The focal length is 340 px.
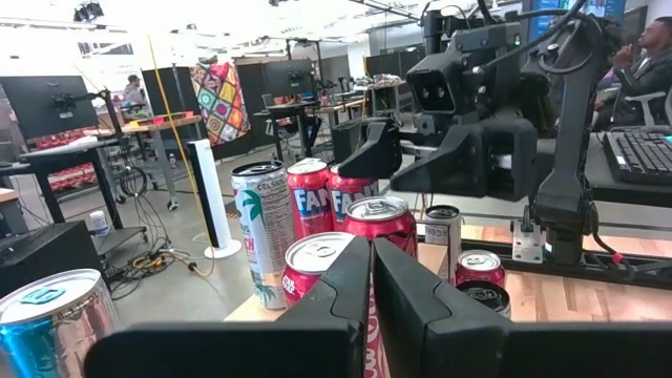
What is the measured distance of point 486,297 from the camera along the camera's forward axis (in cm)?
33.6

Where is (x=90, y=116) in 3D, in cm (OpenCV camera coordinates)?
(-205.8, -63.1, 279.1)

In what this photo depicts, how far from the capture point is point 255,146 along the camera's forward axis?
18.897ft

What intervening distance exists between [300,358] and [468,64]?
0.311 meters

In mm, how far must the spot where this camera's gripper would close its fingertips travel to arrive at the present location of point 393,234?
167

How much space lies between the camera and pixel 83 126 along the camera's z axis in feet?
8.950

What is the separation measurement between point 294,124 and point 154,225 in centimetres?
217.1

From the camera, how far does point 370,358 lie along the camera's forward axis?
0.749 ft

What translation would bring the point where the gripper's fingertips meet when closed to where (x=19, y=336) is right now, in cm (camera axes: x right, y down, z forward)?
(-17.4, 5.5, 6.4)

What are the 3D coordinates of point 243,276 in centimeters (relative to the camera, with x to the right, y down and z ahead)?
(-67.0, 59.1, 237.2)

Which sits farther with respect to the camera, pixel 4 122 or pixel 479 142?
pixel 4 122

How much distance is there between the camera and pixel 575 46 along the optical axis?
0.452 m

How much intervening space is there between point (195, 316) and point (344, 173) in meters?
2.036

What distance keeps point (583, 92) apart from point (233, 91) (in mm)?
5569

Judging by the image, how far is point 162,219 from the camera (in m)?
3.634

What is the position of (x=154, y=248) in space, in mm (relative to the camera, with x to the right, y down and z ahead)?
(-1592, 486, 2922)

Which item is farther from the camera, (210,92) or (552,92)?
(210,92)

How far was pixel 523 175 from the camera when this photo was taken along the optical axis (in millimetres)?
249

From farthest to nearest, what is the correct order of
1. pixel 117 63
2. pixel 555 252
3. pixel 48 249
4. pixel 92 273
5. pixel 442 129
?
pixel 117 63, pixel 48 249, pixel 555 252, pixel 442 129, pixel 92 273

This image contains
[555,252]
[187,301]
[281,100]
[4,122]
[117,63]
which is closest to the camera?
[555,252]

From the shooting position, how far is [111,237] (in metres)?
2.882

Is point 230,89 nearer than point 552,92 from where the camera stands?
No

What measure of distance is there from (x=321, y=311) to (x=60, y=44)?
20.121ft

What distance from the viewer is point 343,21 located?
5376mm

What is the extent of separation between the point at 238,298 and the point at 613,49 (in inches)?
83.74

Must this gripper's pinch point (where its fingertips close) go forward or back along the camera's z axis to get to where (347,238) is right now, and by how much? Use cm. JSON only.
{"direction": "forward", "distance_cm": 13.1}

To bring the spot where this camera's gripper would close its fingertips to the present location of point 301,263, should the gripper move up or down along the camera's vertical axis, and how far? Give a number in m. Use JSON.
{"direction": "down", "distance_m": 0.027}
